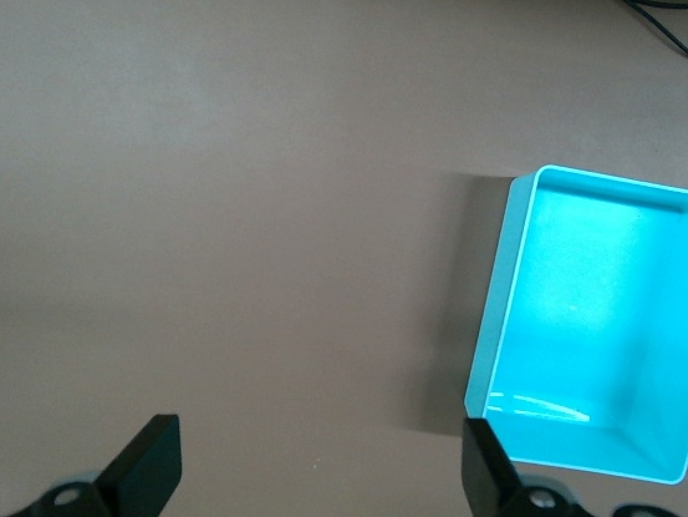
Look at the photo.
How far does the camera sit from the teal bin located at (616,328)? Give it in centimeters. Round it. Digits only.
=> 61
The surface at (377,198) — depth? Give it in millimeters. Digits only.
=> 586
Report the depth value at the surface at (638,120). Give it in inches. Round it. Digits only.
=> 22
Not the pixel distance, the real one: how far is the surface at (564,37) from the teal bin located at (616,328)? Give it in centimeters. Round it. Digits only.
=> 37
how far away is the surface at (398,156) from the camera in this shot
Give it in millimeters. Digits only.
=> 579
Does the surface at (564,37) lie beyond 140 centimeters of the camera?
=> No.
